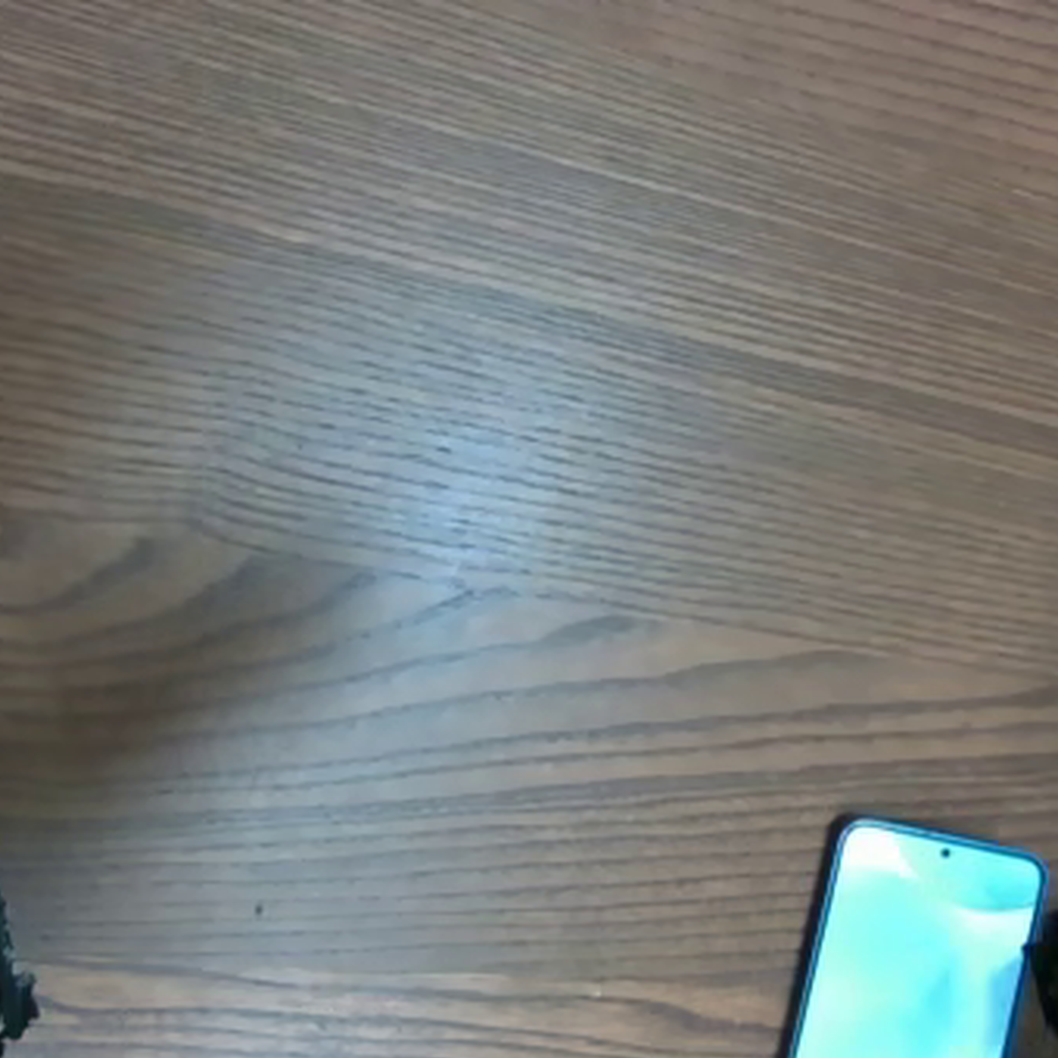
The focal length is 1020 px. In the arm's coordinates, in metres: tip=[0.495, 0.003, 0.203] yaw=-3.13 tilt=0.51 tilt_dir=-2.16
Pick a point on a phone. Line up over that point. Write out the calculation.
Phone: at (922, 966)
Where the gripper would land: (282, 649)
Error right in the picture: about 0.221 m
Error up in the picture: about -0.119 m
Picture right, in the arm's axes = (cos(yaw), sin(yaw)) = (cos(-3.13), sin(-3.13)) = (-1.000, -0.012)
Picture up, in the arm's axes = (-sin(yaw), cos(yaw)) = (0.012, -1.000)
Move = error right * picture right + error up * picture up = 0.221 * (-1.000, -0.012) + (-0.119) * (0.012, -1.000) = (-0.222, 0.116) m
New position = tip + move = (0.495, 0.003) + (-0.222, 0.116) = (0.273, 0.119) m
Distance to move = sqrt((-0.222)^2 + 0.116^2) = 0.250 m
Lined up already (within 0.02 m)? 0.250 >= 0.02, so no
